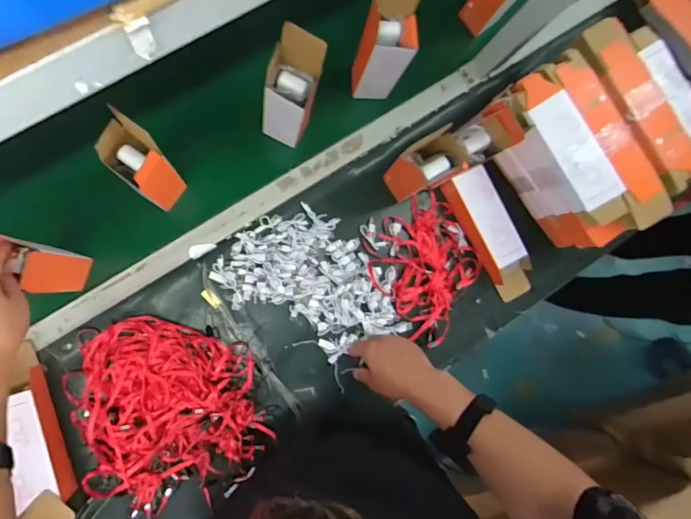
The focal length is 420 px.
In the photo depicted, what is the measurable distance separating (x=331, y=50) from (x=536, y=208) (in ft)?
1.559

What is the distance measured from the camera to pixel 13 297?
44.0cm

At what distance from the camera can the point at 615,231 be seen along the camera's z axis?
694 mm

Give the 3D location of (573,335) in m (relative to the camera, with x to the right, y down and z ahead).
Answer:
(0.867, 0.289, 1.664)

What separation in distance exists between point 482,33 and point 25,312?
2.931 ft

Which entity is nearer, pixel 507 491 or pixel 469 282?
pixel 507 491

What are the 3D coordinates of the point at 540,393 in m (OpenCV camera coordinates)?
(0.665, 0.456, 1.492)

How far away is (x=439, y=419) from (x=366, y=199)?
403 millimetres

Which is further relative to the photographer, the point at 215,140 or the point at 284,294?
the point at 215,140

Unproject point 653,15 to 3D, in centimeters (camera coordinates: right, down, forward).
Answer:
(61.2, -48.8, 86.1)

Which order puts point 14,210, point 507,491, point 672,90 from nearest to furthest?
1. point 507,491
2. point 14,210
3. point 672,90

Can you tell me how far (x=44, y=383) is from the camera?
2.050 feet

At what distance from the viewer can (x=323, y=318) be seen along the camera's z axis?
72.6 centimetres

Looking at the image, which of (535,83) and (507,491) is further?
(535,83)

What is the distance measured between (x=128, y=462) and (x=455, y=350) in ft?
1.880

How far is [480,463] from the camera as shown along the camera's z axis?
19.60 inches

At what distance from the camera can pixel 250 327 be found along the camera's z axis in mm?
710

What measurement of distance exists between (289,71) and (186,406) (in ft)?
1.747

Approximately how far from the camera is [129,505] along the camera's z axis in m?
0.659

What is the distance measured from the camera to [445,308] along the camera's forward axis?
75.7cm

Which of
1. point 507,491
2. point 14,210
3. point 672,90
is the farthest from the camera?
point 672,90

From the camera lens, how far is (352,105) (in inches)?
31.98

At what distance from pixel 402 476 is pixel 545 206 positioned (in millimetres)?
530
